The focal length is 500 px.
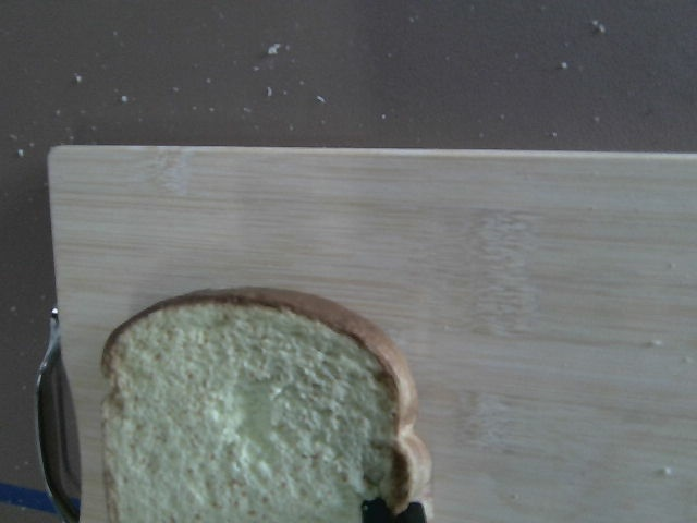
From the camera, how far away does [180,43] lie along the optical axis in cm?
18.1

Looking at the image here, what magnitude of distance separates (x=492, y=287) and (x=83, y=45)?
17.4 cm

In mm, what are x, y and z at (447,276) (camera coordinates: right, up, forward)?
(30, -5, 155)

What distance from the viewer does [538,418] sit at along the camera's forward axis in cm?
15.6

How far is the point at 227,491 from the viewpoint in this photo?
0.527 ft

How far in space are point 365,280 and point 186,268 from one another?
6.4cm

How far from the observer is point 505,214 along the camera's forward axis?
0.149 meters

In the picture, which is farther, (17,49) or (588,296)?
(17,49)

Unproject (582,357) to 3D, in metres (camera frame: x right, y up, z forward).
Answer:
(0.069, -0.029, 0.150)

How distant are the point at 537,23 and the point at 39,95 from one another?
0.185m

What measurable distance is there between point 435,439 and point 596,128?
0.361ft

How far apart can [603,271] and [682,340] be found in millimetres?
29

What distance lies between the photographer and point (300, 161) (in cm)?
16.1

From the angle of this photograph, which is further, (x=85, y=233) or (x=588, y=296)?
(x=85, y=233)

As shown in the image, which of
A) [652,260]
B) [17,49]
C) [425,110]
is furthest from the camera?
[17,49]

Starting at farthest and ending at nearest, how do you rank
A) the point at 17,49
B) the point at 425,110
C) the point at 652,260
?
the point at 17,49 > the point at 425,110 > the point at 652,260

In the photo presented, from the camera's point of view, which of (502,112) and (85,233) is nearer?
(502,112)

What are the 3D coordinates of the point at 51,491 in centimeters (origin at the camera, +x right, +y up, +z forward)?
(-13.0, -10.1, 21.8)

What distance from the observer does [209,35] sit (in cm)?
17.8

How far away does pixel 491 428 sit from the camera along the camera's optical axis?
160 mm

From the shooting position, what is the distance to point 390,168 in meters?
0.155

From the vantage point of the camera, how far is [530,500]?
0.161m

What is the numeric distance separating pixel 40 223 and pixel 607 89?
215 millimetres
